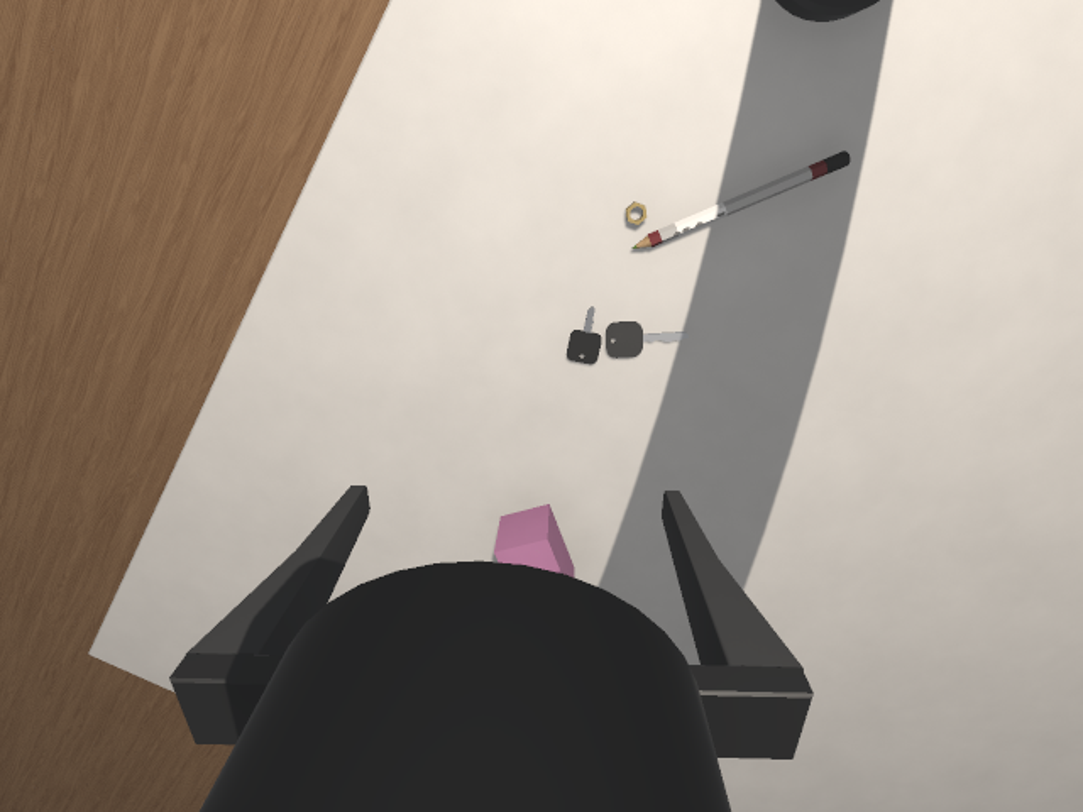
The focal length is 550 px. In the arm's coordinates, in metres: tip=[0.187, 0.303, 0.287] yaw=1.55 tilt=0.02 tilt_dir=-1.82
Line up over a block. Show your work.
Block: pixel (533, 542)
Spot straight below the gripper: (546, 291)
Error right in the image ≈ -0.006 m
Error up in the image ≈ -0.187 m
Image right, in the arm's axes = (cos(yaw), sin(yaw)) = (cos(1.55), sin(1.55)) = (0.021, 1.000)
Image up, in the arm's axes = (-sin(yaw), cos(yaw)) = (-1.000, 0.021)
Move = error right × image right + error up × image up = -0.006 × (0.021, 1.000) + (-0.187) × (-1.000, 0.021) = (0.187, -0.010) m
Goal = tip + move = (0.187, 0.303) + (0.187, -0.010) = (0.374, 0.293) m
Distance to move = √(0.187² + (-0.010)²) = 0.187 m
Lined up already (within 0.02 m)? 0.187 ≥ 0.02, so no
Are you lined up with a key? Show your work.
Key: pixel (584, 342)
Spot straight below the gripper: (546, 291)
Error right in the image ≈ 0.029 m
Error up in the image ≈ -0.036 m
Image right, in the arm's axes = (cos(yaw), sin(yaw)) = (cos(1.55), sin(1.55)) = (0.021, 1.000)
Image up, in the arm's axes = (-sin(yaw), cos(yaw)) = (-1.000, 0.021)
Move = error right × image right + error up × image up = 0.029 × (0.021, 1.000) + (-0.036) × (-1.000, 0.021) = (0.037, 0.028) m
Goal = tip + move = (0.187, 0.303) + (0.037, 0.028) = (0.224, 0.331) m
Distance to move = √(0.037² + 0.028²) = 0.046 m
Lined up (within 0.02 m)? 0.046 ≥ 0.02, so no
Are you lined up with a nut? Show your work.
Nut: pixel (642, 217)
Spot straight below the gripper: (546, 291)
Error right in the image ≈ 0.064 m
Error up in the image ≈ 0.052 m
Image right, in the arm's axes = (cos(yaw), sin(yaw)) = (cos(1.55), sin(1.55)) = (0.021, 1.000)
Image up, in the arm's axes = (-sin(yaw), cos(yaw)) = (-1.000, 0.021)
Move = error right × image right + error up × image up = 0.064 × (0.021, 1.000) + 0.052 × (-1.000, 0.021) = (-0.051, 0.065) m
Goal = tip + move = (0.187, 0.303) + (-0.051, 0.065) = (0.136, 0.368) m
Distance to move = √((-0.051)² + 0.065²) = 0.083 m
Lined up (within 0.02 m)? 0.083 ≥ 0.02, so no
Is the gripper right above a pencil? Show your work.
Pencil: pixel (747, 200)
Spot straight below the gripper: (546, 291)
Error right in the image ≈ 0.131 m
Error up in the image ≈ 0.065 m
Image right, in the arm's axes = (cos(yaw), sin(yaw)) = (cos(1.55), sin(1.55)) = (0.021, 1.000)
Image up, in the arm's axes = (-sin(yaw), cos(yaw)) = (-1.000, 0.021)
Move = error right × image right + error up × image up = 0.131 × (0.021, 1.000) + 0.065 × (-1.000, 0.021) = (-0.062, 0.132) m
Goal = tip + move = (0.187, 0.303) + (-0.062, 0.132) = (0.125, 0.435) m
Distance to move = √((-0.062)² + 0.132²) = 0.146 m
Lined up (within 0.02 m)? 0.146 ≥ 0.02, so no
